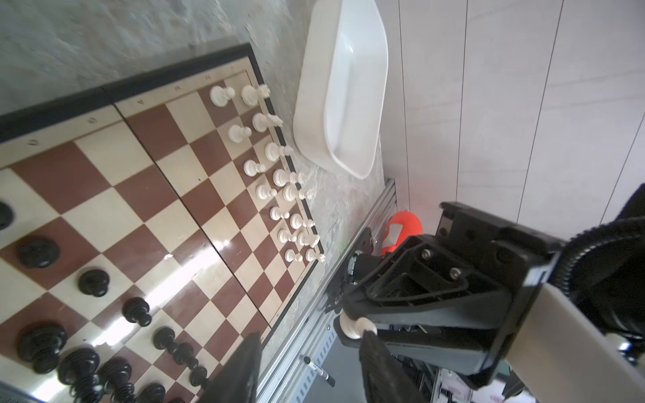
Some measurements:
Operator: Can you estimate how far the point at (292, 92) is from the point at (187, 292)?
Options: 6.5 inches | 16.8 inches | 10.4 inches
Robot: 10.4 inches
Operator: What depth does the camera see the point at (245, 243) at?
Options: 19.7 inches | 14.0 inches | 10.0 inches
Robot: 10.0 inches
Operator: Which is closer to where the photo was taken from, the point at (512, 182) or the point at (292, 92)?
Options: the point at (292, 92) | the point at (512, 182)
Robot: the point at (292, 92)
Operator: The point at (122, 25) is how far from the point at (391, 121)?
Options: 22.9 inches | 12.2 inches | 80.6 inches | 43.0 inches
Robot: 22.9 inches
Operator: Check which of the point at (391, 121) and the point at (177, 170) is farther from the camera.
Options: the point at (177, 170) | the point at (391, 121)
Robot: the point at (391, 121)
